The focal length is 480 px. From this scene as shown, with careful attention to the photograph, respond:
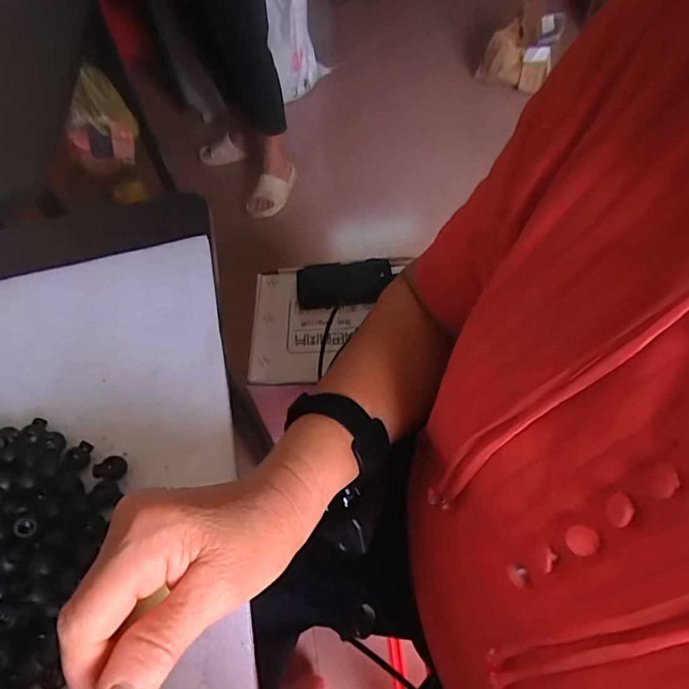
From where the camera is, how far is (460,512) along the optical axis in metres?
0.28

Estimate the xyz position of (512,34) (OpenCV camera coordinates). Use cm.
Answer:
(70.4, -130.1, 203.4)

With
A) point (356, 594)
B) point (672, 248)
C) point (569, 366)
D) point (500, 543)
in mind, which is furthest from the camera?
point (356, 594)

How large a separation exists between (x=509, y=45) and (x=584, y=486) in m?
2.30

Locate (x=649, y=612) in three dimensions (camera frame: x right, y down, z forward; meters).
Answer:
(0.111, 0.098, 0.177)

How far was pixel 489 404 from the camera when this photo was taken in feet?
0.81

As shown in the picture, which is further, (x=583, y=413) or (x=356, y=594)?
(x=356, y=594)

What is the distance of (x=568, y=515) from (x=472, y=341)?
10.4 centimetres

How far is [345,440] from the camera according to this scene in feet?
0.98

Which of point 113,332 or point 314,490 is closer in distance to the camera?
point 314,490

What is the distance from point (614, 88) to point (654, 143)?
31mm

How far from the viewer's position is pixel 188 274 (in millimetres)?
415

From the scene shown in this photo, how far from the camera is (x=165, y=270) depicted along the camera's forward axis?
41.7 centimetres

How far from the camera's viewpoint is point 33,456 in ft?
1.03

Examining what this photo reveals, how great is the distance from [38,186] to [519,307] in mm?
1374

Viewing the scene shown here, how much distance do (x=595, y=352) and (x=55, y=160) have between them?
1302 mm

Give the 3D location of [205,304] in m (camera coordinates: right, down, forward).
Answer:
(-0.112, -0.032, 0.390)

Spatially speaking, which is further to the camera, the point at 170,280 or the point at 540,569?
the point at 170,280

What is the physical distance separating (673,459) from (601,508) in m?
0.03

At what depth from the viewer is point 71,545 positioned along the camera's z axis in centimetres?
27.8

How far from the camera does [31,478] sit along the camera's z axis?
0.997ft

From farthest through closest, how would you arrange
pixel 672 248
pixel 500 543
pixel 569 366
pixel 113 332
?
pixel 113 332, pixel 500 543, pixel 569 366, pixel 672 248

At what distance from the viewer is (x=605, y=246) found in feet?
0.69
